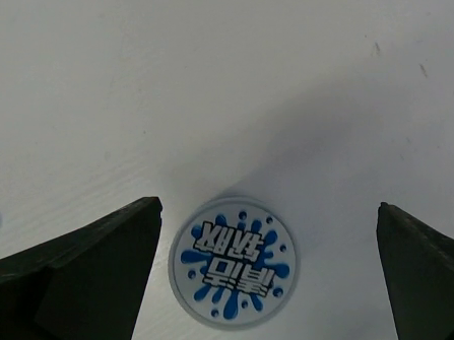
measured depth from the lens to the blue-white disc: 0.19 m
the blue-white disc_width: 0.06 m
